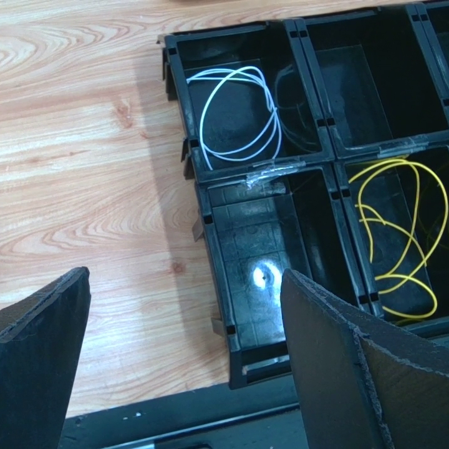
Question: To center the gripper on the black organizer at pixel (423,83), go left or right?
Answer: Right.

Question: How far away does the black organizer at pixel (423,83) sit from the point where this was shot? In centimetres, please.
Answer: 38 centimetres.

